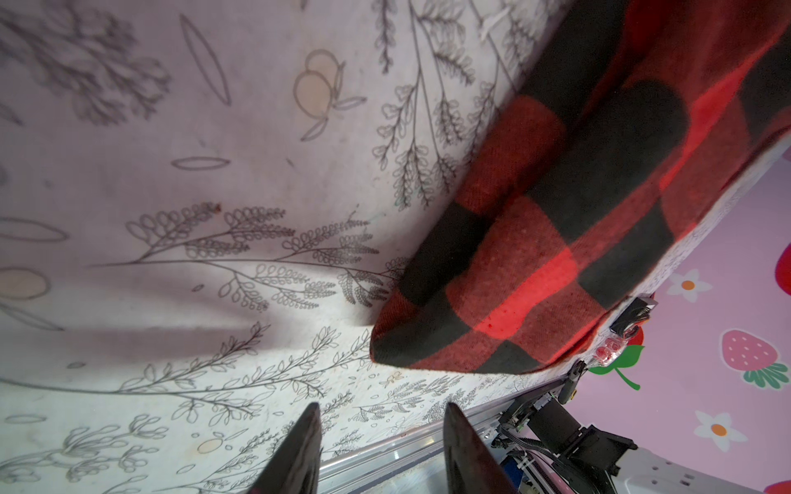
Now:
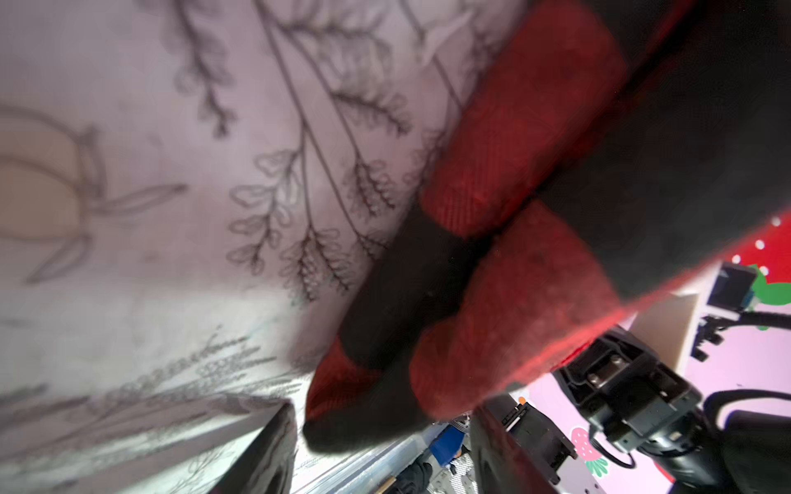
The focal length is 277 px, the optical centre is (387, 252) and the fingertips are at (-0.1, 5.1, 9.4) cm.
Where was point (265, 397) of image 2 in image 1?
[366, 292]
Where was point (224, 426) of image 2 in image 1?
[339, 307]
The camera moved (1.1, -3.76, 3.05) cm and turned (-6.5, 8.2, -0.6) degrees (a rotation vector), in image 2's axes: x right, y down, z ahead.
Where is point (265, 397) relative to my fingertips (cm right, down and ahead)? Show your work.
In image 1: (366, 292)
Lens distortion: small
Without the rotation = (366, 292) rotated by (6.5, -8.2, 0.6) degrees = (326, 260)
Disparity in y = 260 - 397 = -137 px
Pixels from centre = 260 - 252 = 8 px
Depth = (focal length · move down - pixels from centre · move ahead) / disparity = (277 · (-3.76) - 8 · 3.05) / (-137) = (-1041.52 - 24.4) / (-137) = -1065.92 / (-137) = 7.8 cm
Right of the camera ≈ -3.4 cm
Down from the camera ≈ 3.8 cm
Offset = (right, down, depth) - fingertips = (-3.4, 3.8, 7.8) - (-0.1, 5.1, 9.4) = (-3.3, -1.3, -1.6) cm
Between the fingers? no
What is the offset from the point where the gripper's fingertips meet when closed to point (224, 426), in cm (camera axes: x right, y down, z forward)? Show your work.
In image 1: (339, 307)
Lens distortion: small
Without the rotation = (339, 307) rotated by (6.5, -8.2, 0.6) degrees = (298, 276)
Disparity in y = 276 - 426 = -150 px
Pixels from centre = 276 - 252 = 24 px
Depth = (focal length · move down - pixels from centre · move ahead) / disparity = (277 · (-3.76) - 24 · 3.05) / (-150) = (-1041.52 - 73.2) / (-150) = -1114.72 / (-150) = 7.4 cm
Right of the camera ≈ -4.3 cm
Down from the camera ≈ 4.3 cm
Offset = (right, down, depth) - fingertips = (-4.3, 4.3, 7.4) - (-0.1, 5.1, 9.4) = (-4.2, -0.8, -2.0) cm
Between the fingers? maybe
